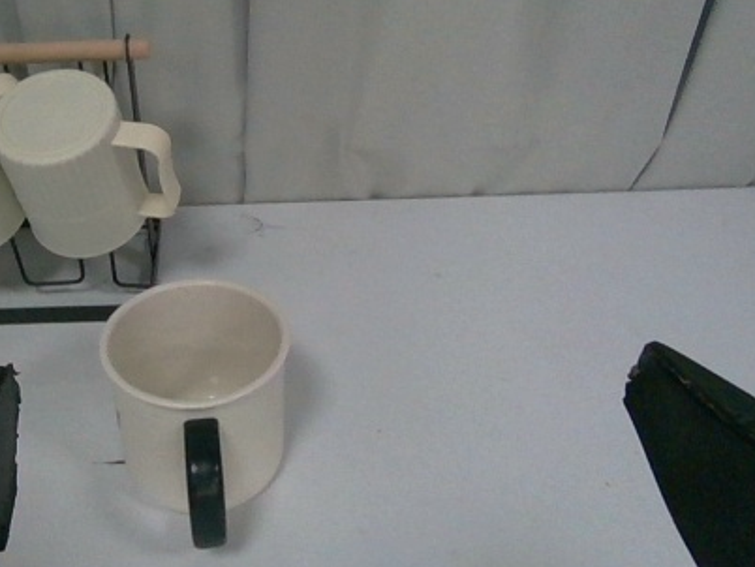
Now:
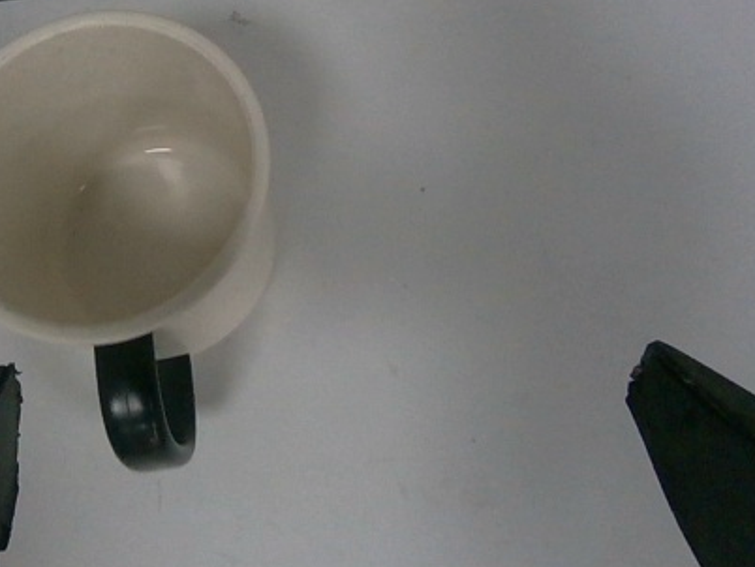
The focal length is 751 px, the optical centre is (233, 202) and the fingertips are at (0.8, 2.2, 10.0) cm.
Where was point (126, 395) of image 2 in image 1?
[199, 460]
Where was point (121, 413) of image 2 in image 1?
[195, 472]
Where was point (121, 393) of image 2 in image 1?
[196, 458]
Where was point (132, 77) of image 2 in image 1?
[208, 328]
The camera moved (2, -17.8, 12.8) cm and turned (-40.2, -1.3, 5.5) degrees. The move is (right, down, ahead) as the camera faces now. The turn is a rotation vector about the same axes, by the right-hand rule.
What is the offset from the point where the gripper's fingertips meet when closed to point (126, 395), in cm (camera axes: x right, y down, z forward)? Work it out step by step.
In image 1: (199, 460)
Lens distortion: small
With the camera's turn undone = (199, 460) rotated by (40.2, 1.3, -5.5) degrees = (215, -88)
Parallax in y = -88 - 395 = -483 px
Pixels from centre = -88 - 202 = -290 px
Depth = (focal length × move down - pixels from centre × move ahead) / parallax = (751 × (-17.8) - (-290) × 12.8) / (-483) = (-13367.8 - (-3712)) / (-483) = -9655.8 / (-483) = 20.0 cm
Right of the camera = (x - centre x) × depth / focal length = (126 - 233) × 20.0 / 751 = -2.8 cm
Down from the camera = (y - centre y) × depth / focal length = (395 - 202) × 20.0 / 751 = 5.1 cm
From the fingertips = (right, down, depth) - fingertips = (-2.8, 5.1, 20.0) - (0.8, 2.2, 10.0) = (-3.6, 2.9, 10.0) cm
Would the fingertips close on that exact spot? no
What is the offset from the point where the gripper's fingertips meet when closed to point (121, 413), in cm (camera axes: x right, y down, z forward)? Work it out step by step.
In image 1: (195, 472)
Lens distortion: small
With the camera's turn undone = (195, 472) rotated by (40.2, 1.3, -5.5) degrees = (212, -75)
Parallax in y = -75 - 413 = -488 px
Pixels from centre = -75 - 202 = -277 px
Depth = (focal length × move down - pixels from centre × move ahead) / parallax = (751 × (-17.8) - (-277) × 12.8) / (-488) = (-13367.8 - (-3545.6)) / (-488) = -9822.2 / (-488) = 20.1 cm
Right of the camera = (x - centre x) × depth / focal length = (121 - 233) × 20.1 / 751 = -3.0 cm
Down from the camera = (y - centre y) × depth / focal length = (413 - 202) × 20.1 / 751 = 5.6 cm
From the fingertips = (right, down, depth) - fingertips = (-3.0, 5.6, 20.1) - (0.8, 2.2, 10.0) = (-3.8, 3.4, 10.1) cm
Would the fingertips close on that exact spot? no
